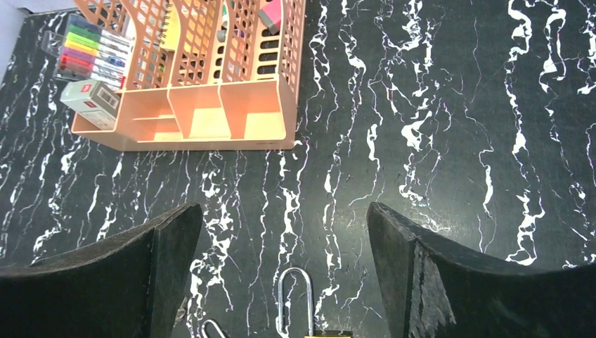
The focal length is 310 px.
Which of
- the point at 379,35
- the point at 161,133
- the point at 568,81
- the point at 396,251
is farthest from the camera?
the point at 161,133

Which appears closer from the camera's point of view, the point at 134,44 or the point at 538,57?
the point at 538,57

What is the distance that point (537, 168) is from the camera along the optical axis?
361mm

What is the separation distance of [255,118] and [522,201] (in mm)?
370

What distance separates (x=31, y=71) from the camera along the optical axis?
65.7 centimetres

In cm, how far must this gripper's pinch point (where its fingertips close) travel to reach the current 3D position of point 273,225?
28.6

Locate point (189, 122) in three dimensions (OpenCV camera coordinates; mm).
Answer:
(-169, -77, 472)

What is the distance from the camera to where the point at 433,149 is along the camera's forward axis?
39.7cm

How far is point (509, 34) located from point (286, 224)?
0.398 meters

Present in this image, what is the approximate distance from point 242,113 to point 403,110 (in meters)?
0.233

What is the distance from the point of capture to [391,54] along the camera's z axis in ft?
1.465

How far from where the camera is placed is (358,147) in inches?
16.71

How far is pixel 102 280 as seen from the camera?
0.231 feet

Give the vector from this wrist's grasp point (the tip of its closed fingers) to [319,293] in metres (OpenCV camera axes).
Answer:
(0.035, 0.138, 0.241)

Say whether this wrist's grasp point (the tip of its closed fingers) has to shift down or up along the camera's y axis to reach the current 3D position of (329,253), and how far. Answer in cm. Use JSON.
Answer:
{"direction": "down", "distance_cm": 8.8}

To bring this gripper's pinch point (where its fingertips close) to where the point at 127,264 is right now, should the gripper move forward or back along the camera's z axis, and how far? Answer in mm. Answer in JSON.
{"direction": "back", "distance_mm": 67}

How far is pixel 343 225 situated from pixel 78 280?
35.9cm

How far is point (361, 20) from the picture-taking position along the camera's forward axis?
0.474 meters

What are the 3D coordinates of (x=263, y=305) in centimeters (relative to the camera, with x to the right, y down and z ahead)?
(-4.7, 17.7, 40.5)

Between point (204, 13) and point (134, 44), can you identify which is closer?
point (134, 44)

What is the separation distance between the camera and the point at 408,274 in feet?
0.316

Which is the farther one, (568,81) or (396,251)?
(568,81)

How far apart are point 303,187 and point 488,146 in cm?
24.4

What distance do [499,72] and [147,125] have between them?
0.512 m

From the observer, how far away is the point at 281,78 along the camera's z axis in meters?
0.392

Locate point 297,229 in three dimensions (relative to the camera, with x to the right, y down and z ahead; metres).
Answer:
(-0.001, 0.079, 0.418)

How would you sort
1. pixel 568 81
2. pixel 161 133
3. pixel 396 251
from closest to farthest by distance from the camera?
pixel 396 251 < pixel 568 81 < pixel 161 133
